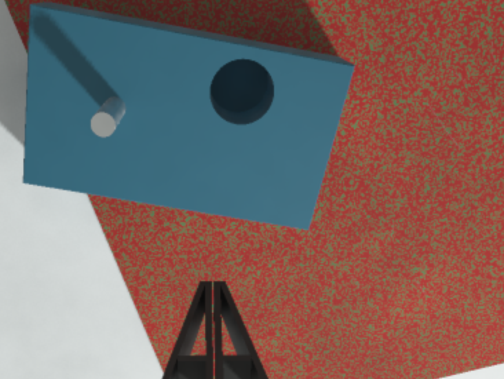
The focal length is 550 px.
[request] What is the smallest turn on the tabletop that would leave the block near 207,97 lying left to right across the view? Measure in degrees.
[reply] 12
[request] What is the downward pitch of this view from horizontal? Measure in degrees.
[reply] 70
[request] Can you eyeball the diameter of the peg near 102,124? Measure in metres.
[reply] 0.01
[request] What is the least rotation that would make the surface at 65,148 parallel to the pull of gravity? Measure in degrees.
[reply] 90
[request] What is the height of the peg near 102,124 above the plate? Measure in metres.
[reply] 0.03
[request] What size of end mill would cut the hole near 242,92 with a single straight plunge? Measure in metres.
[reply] 0.03
